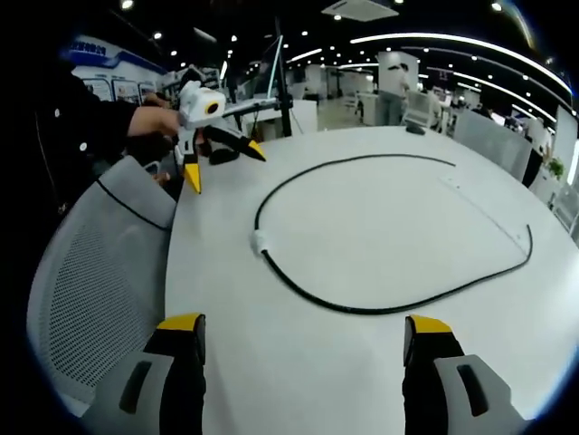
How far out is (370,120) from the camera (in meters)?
3.284

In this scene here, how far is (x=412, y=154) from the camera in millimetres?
476

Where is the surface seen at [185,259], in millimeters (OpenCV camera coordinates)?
(-164, 52, 245)

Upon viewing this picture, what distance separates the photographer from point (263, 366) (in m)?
0.138

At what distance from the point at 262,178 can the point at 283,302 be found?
0.291 meters

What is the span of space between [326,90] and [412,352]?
570.3cm

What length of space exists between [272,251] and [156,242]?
212mm

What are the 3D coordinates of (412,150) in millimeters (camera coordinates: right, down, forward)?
(370, -235, 500)

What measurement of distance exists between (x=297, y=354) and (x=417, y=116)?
3191 mm

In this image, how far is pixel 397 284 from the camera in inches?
7.45

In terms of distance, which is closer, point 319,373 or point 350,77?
point 319,373

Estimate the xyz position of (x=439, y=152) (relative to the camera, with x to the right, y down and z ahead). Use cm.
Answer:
(50.4, -25.3, 50.3)

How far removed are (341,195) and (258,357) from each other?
280 millimetres

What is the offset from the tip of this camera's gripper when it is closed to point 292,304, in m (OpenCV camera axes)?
(-0.008, 0.021, 0.063)

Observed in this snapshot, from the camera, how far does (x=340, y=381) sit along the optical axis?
12.1cm

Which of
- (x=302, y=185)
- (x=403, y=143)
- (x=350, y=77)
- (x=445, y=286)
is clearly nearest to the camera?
(x=445, y=286)

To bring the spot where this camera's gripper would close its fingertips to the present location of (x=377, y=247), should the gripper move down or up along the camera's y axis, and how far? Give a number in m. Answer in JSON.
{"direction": "up", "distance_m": 0.031}

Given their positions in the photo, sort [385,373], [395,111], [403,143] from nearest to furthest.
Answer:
[385,373] → [403,143] → [395,111]

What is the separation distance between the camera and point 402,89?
229.9 centimetres

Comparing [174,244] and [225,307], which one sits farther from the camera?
[174,244]

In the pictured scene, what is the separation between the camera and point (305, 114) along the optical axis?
1.796 m

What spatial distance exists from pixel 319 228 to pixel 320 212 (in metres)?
0.037

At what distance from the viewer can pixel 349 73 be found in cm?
377.0

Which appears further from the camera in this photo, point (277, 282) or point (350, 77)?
point (350, 77)

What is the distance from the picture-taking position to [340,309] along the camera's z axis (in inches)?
6.93

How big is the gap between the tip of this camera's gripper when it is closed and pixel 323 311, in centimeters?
6.3

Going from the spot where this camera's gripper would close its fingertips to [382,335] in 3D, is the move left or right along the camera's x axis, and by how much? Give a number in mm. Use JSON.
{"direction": "right", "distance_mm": 79}
